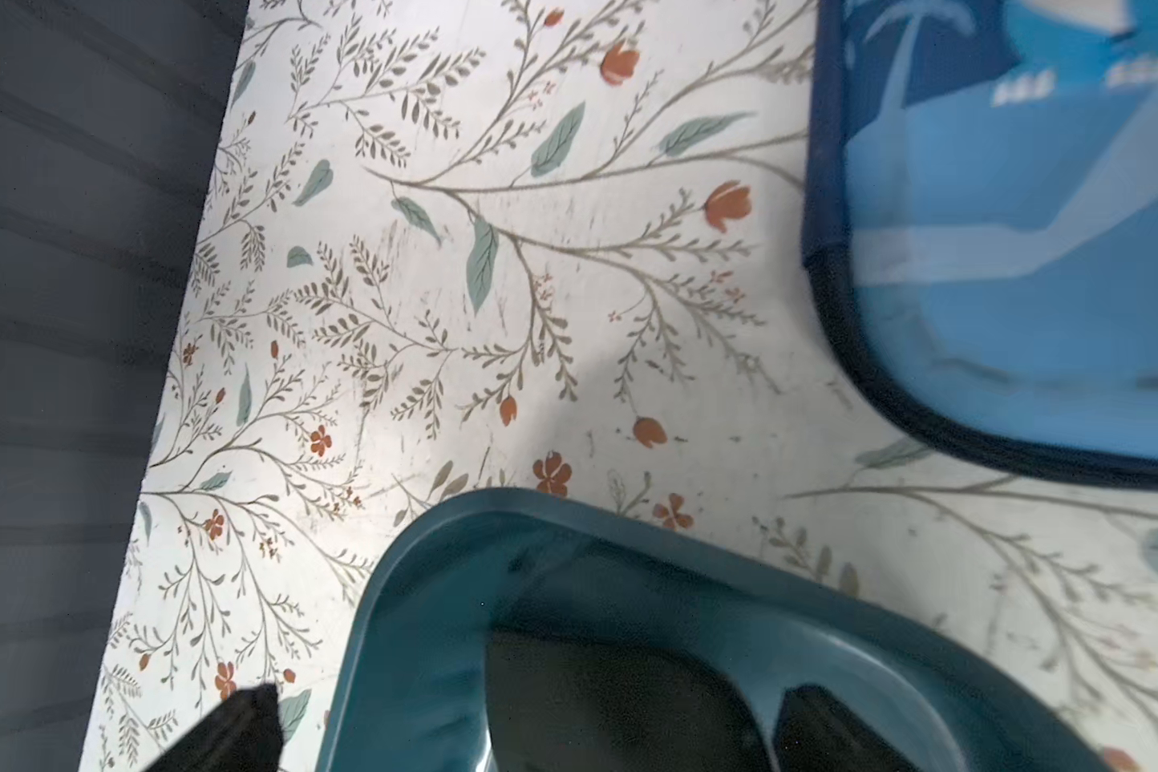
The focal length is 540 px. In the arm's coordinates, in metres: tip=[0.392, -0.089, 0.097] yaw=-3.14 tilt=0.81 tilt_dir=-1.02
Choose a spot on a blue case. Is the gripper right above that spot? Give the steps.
Blue case: pixel (1083, 260)
Going straight down, the gripper lands at: (653, 629)
Offset right in the picture ~ 0.100 m
Offset up in the picture ~ 0.079 m
Picture right, in the arm's axes = (cos(yaw), sin(yaw)) = (cos(-3.14), sin(-3.14)) = (-1.000, -0.002)
Picture up, in the arm's axes = (-sin(yaw), cos(yaw)) = (0.002, -1.000)
Move = offset right * picture right + offset up * picture up = 0.100 * (-1.000, -0.002) + 0.079 * (0.002, -1.000) = (-0.100, -0.079) m
New position = tip + move = (0.392, -0.089) + (-0.100, -0.079) = (0.292, -0.168) m
Length of the move = sqrt((-0.100)**2 + (-0.079)**2) = 0.127 m
Lined up (within 0.02 m)? 0.127 >= 0.02, so no
